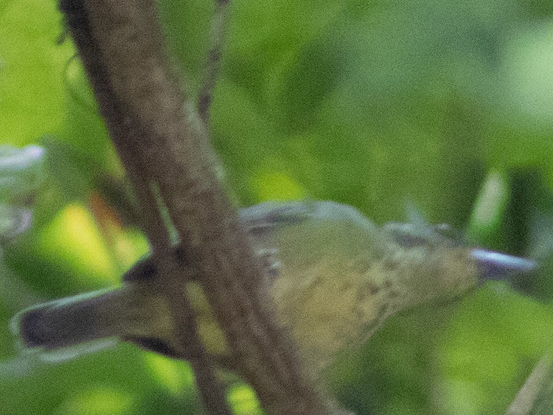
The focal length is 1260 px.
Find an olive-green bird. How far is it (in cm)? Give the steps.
Location: (300, 277)
Opposite edges: (15, 326), (531, 262)
Size in pixels = √((531 − 15)² + (326 − 262)²) = 520 px
Actual size ≈ 13.0 cm
Depth = focal length × actual size / size in pixels = 1260 × 13.0 / 520 = 31.5 cm
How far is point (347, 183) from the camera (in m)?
0.298
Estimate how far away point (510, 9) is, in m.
0.289
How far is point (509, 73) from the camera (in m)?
0.286
